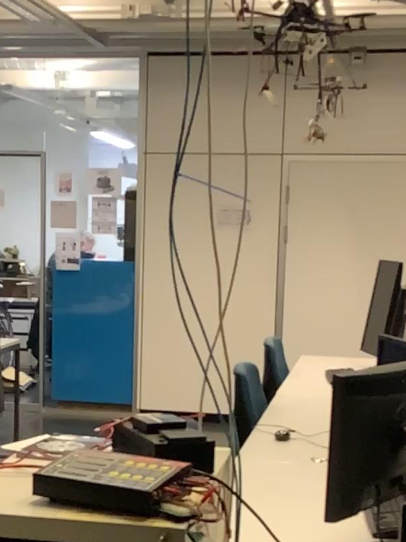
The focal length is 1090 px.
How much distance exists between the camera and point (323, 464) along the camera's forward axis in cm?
259

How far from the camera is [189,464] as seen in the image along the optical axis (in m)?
1.97

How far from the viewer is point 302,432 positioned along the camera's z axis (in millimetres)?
2569

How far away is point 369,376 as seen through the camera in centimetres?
269
